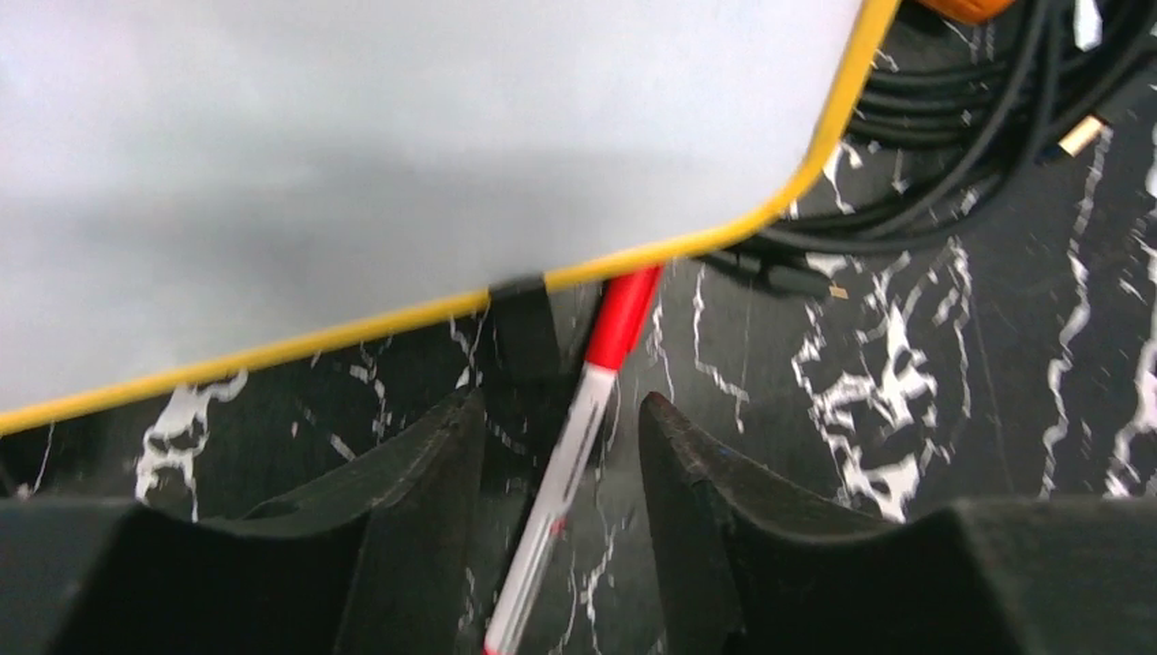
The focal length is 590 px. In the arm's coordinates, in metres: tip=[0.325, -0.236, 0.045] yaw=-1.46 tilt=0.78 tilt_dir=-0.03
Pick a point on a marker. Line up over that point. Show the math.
Marker: at (632, 287)
Spot straight below the gripper: (546, 382)
Gap right in the picture ~ 0.022 m
Gap up in the picture ~ 0.029 m
Picture right, in the arm's axes = (cos(yaw), sin(yaw)) = (cos(-1.46), sin(-1.46)) = (0.111, -0.994)
Picture up, in the arm's axes = (-sin(yaw), cos(yaw)) = (0.994, 0.111)
Move = gap right * picture right + gap up * picture up = 0.022 * (0.111, -0.994) + 0.029 * (0.994, 0.111) = (0.031, -0.019) m
Goal = tip + move = (0.325, -0.236) + (0.031, -0.019) = (0.356, -0.255) m
Length of the move = sqrt(0.031**2 + (-0.019)**2) = 0.036 m
Lined up before moving (within 0.02 m)? 0.036 >= 0.02, so no
